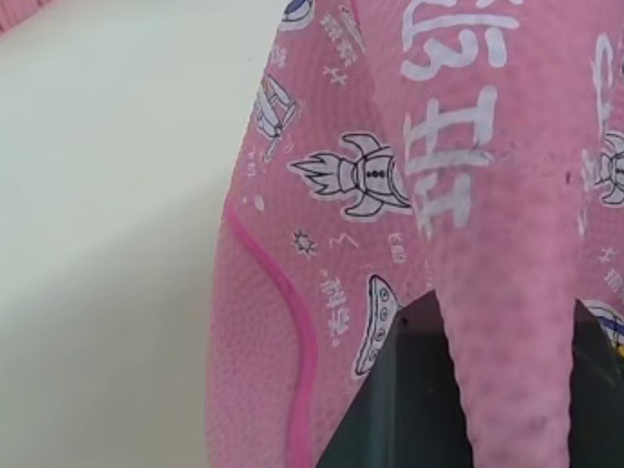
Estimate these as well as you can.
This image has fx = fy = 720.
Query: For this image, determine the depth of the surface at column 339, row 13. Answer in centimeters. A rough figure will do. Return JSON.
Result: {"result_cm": 11}
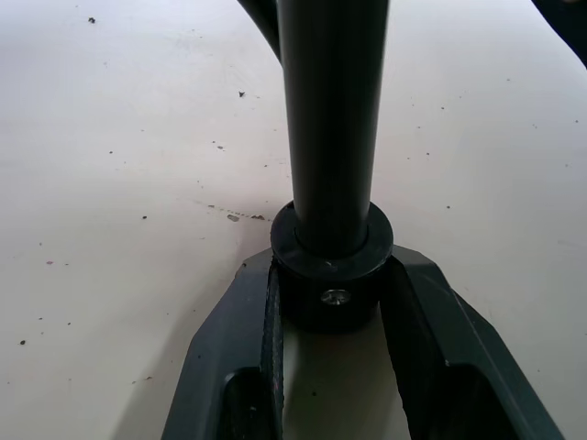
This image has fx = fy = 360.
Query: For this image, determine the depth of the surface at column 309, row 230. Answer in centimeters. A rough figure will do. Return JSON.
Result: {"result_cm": 8}
